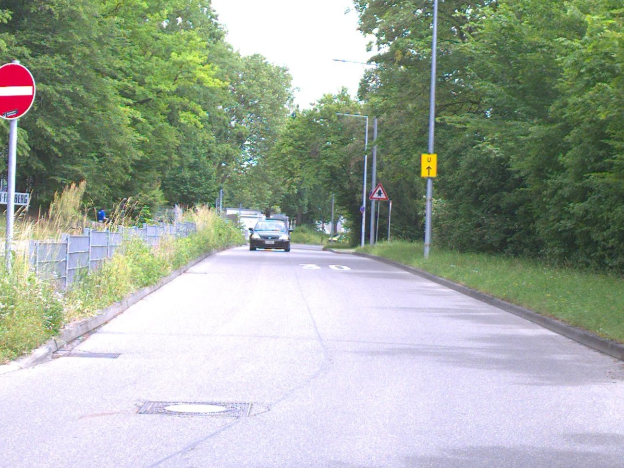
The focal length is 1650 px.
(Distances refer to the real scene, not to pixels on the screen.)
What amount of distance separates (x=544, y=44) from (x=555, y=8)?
161 cm

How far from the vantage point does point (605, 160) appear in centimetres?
3107

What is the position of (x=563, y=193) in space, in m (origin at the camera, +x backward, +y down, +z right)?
(-33.77, -0.83, 5.16)

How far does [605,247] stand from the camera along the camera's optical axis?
33.1 metres

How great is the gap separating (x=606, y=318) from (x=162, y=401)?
8.27 meters

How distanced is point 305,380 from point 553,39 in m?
23.0

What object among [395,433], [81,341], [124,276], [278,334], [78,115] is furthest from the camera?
[78,115]

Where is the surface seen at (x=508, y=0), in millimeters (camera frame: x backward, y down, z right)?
(-44487, -6261, 5321)

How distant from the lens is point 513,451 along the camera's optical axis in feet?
34.0

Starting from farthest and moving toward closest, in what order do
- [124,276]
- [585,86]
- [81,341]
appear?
[585,86] > [124,276] > [81,341]

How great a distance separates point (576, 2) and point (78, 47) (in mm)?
38779

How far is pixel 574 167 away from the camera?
34708mm

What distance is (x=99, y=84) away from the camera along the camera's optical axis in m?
71.0

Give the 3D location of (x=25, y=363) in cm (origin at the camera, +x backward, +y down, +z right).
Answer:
(-1455, 114, -253)

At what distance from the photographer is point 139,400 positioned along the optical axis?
12.7 metres

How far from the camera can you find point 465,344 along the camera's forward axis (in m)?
18.4

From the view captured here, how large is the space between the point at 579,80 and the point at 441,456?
78.2 feet

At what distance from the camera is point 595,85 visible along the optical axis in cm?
3115

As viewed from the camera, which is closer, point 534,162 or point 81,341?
point 81,341

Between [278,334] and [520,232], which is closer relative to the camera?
[278,334]

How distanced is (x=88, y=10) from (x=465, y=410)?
58730mm

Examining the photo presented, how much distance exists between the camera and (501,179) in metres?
43.4

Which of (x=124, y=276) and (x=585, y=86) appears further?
(x=585, y=86)
